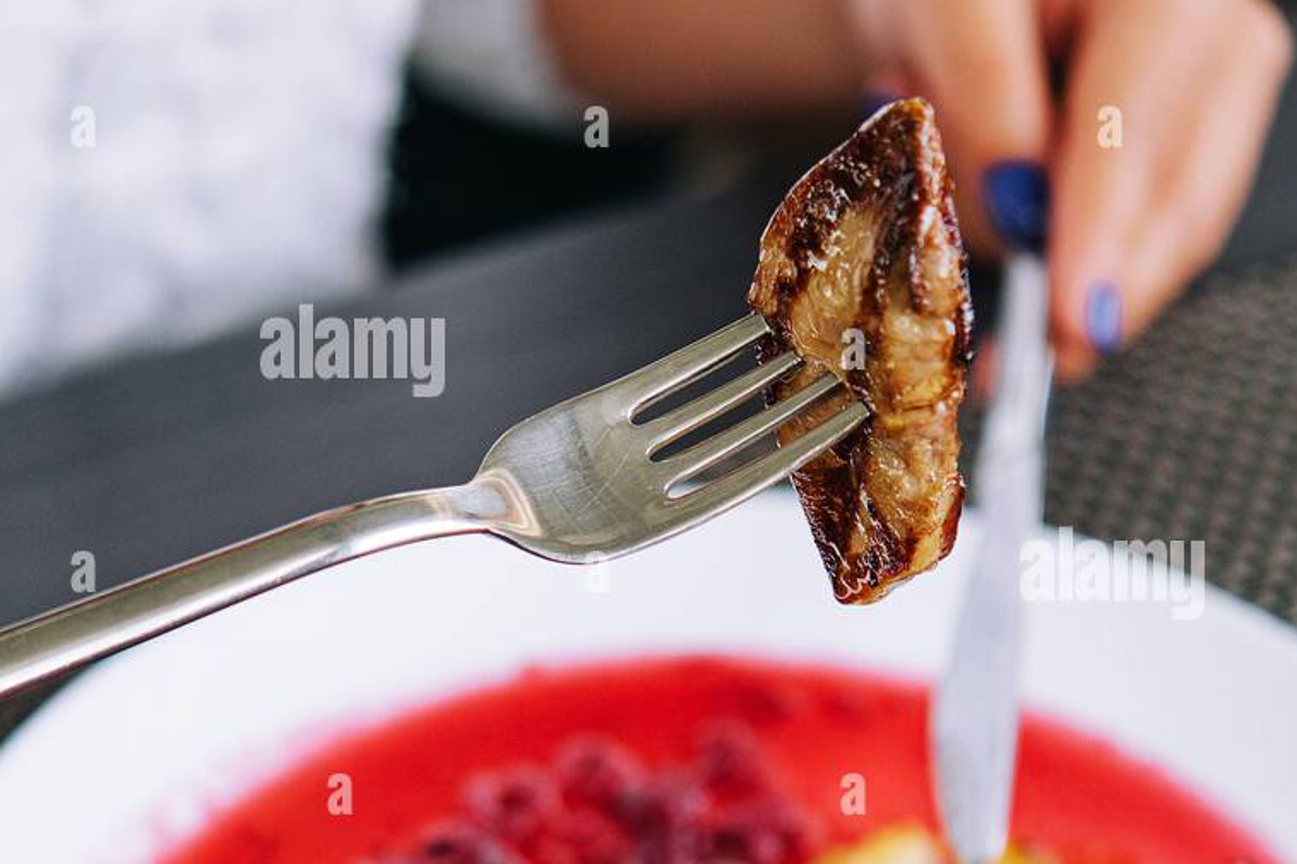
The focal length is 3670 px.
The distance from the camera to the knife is 50.4 centimetres.
